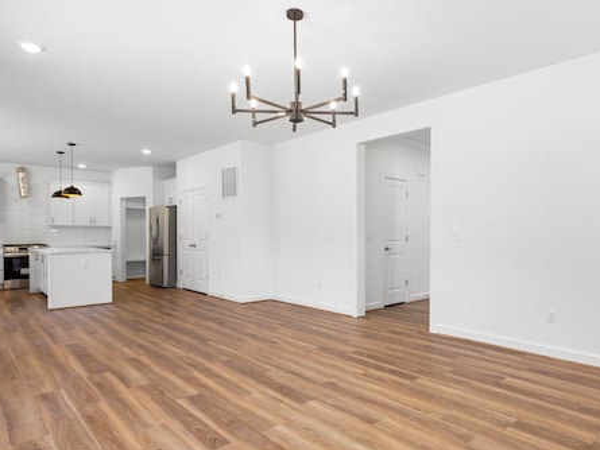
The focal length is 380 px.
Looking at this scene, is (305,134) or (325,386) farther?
(305,134)

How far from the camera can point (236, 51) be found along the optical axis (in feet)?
11.4

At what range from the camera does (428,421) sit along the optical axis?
2347 millimetres

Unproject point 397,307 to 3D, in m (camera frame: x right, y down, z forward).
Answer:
(1.58, 1.34, 6.09)

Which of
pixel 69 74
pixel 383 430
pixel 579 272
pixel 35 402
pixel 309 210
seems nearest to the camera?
pixel 383 430

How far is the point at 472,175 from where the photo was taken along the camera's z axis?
13.7ft

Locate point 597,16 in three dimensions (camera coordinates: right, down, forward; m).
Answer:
(2.22, -1.55, 2.76)

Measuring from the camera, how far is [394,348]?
154 inches

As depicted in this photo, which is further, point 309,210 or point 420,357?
point 309,210

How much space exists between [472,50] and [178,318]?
4812 mm

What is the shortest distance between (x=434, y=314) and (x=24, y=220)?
9.47 meters

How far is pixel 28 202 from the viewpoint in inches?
373

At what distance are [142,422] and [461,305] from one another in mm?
3356

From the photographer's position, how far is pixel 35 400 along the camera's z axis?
9.25 ft

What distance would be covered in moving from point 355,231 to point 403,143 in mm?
2020

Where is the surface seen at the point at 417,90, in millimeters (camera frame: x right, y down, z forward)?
(1340, -1514, 4317)

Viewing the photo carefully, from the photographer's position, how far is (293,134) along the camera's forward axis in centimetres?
633

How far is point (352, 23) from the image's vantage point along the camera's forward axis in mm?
2980

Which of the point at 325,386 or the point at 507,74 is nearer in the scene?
the point at 325,386

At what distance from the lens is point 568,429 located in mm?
2199

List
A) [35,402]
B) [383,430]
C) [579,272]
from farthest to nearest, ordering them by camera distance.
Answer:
[579,272] → [35,402] → [383,430]

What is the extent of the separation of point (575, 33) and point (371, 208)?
3.45 m

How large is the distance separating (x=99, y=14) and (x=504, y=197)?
393cm
